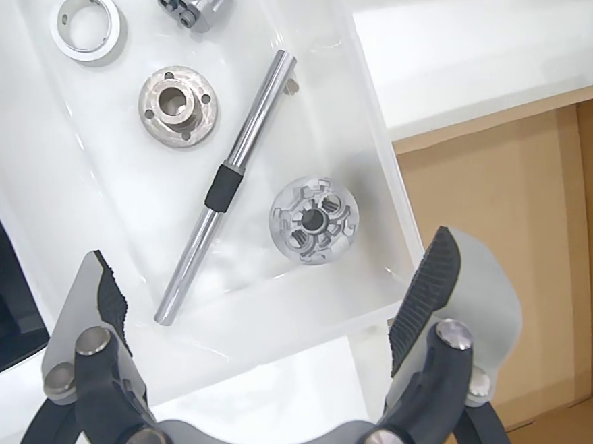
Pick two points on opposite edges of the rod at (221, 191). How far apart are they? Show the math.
Real size ≈ 23.6 cm
Endpoints: (161, 324), (286, 51)
Size in the image = √((286 − 161)² + (324 − 51)²) = 300 px
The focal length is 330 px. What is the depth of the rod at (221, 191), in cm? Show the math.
Distance from the camera = focal length × real size / size in the image = 330 × 23.6 / 300 = 26.0 cm
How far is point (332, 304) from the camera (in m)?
0.197
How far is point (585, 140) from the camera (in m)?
0.271
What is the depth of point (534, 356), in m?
0.304
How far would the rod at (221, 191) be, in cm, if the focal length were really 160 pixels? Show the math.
Distance from the camera = focal length × real size / size in the image = 160 × 23.6 / 300 = 12.6 cm
